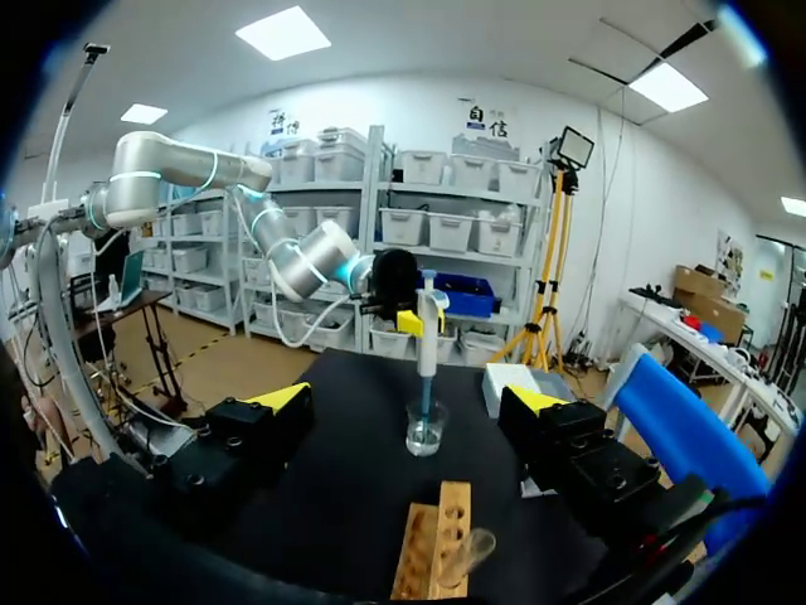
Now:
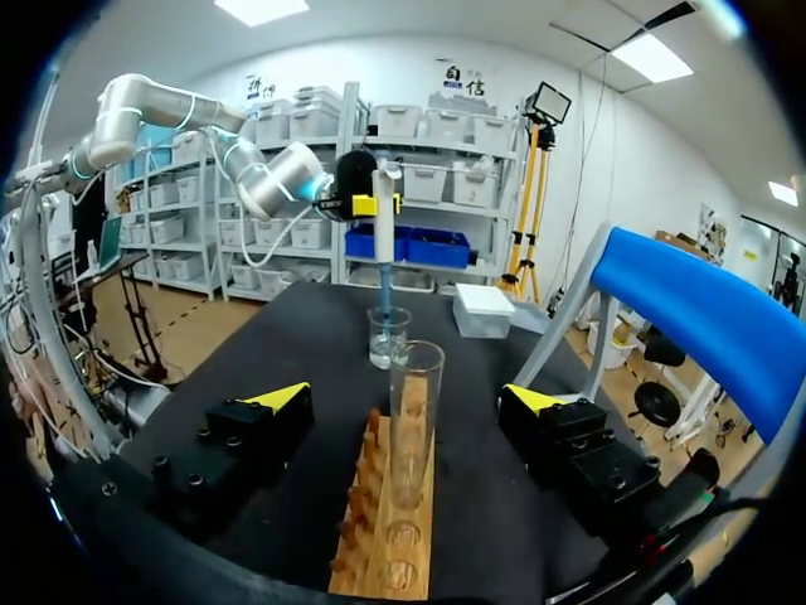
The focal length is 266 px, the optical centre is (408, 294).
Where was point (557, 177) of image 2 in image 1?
[579, 219]
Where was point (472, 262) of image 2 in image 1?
[496, 311]
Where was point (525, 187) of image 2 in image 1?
[550, 235]
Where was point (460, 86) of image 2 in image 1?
[483, 127]
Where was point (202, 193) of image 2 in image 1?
[225, 228]
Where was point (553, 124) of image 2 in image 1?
[577, 168]
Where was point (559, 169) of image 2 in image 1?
[581, 211]
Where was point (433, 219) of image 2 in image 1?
[458, 267]
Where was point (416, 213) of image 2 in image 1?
[441, 261]
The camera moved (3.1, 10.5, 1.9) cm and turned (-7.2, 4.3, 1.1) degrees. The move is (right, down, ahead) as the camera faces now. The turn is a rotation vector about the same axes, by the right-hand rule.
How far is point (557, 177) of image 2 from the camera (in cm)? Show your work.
Same point in image 1: (579, 219)
Lens distortion: too large to triangulate
Depth by eye ≈ 196.8 cm
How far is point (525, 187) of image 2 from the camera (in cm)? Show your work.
Same point in image 1: (550, 235)
Lens distortion: too large to triangulate
Depth by eye ≈ 144.6 cm
